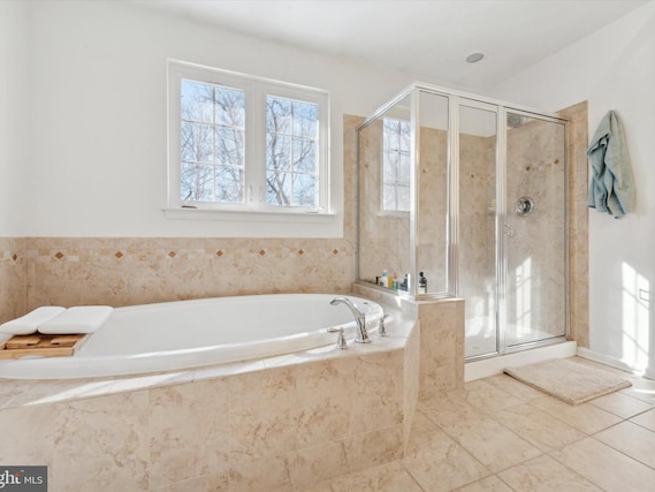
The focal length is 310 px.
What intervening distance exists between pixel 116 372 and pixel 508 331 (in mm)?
2437

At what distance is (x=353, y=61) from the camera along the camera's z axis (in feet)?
8.77

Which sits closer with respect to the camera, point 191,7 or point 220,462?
point 220,462

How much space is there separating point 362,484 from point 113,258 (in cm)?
193

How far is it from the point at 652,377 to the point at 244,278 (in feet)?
9.58

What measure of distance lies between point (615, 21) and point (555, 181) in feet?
3.90

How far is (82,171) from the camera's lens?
1974 mm

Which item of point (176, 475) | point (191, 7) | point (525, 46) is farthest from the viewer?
point (525, 46)

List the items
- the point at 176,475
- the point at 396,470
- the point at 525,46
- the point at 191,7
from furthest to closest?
the point at 525,46 → the point at 191,7 → the point at 396,470 → the point at 176,475

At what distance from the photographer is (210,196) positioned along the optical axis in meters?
2.28

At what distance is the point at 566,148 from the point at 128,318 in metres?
3.51

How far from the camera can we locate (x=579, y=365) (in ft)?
7.27

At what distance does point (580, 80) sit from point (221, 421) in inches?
135

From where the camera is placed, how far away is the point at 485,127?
2252 mm

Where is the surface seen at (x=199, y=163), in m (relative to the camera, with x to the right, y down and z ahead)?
(-0.93, -0.61, 2.26)

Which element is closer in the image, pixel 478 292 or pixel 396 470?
pixel 396 470

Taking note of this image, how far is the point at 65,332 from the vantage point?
4.27 ft

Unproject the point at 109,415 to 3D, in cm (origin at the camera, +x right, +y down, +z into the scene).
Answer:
(-68, 53, 97)

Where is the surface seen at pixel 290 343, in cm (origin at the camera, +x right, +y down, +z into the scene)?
(-15, 41, 129)

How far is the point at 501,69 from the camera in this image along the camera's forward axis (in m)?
2.87

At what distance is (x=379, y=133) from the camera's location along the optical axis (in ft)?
7.89

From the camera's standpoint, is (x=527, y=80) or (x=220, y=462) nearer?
(x=220, y=462)

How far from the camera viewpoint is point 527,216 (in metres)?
2.46
